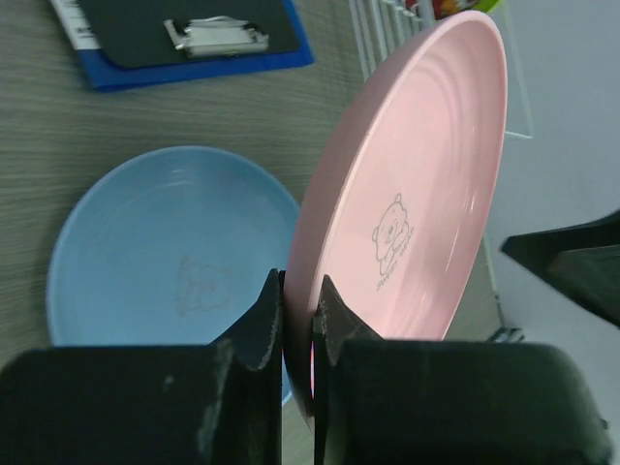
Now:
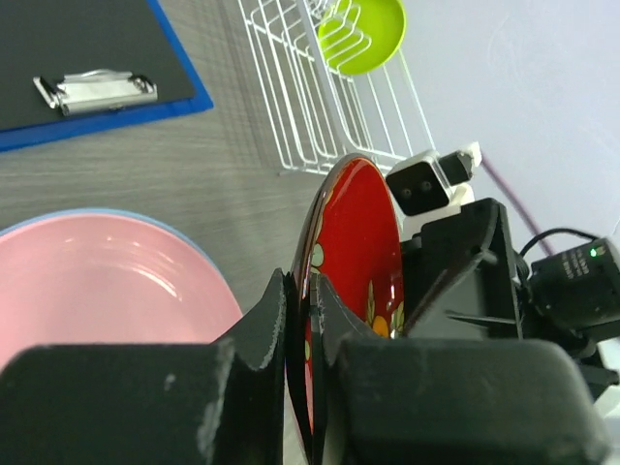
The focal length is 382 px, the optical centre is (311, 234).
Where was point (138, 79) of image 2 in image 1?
[251, 28]
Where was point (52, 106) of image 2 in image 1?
[178, 47]
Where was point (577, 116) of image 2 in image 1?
out of view
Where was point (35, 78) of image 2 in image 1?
[166, 21]
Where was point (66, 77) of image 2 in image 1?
[192, 21]
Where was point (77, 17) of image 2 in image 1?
out of view
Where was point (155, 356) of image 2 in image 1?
on the gripper
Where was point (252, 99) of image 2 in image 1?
[350, 57]
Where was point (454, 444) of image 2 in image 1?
on the gripper
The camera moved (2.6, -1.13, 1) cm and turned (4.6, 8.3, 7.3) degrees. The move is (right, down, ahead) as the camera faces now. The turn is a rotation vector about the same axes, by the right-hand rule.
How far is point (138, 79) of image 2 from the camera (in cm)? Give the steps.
Match in image 1: (251, 28)
Lens distortion: small
With the camera's turn undone = (251, 28) rotated by (-4.6, -8.3, -7.3) degrees = (172, 72)
Shift in x = 172 − 138 = 34 px
Pixels from centre = 172 − 311 = -139 px
Depth = (focal length × move right − pixels from centre × move ahead) ÷ shift = (382 × 2.6 − (-139) × 1) ÷ 34 = (993.2 − (-139)) ÷ 34 = 1132.2 ÷ 34 = 33.3 cm
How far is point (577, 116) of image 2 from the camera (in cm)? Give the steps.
Match in image 1: out of view, so can't triangulate
Depth ≈ 62.3 cm
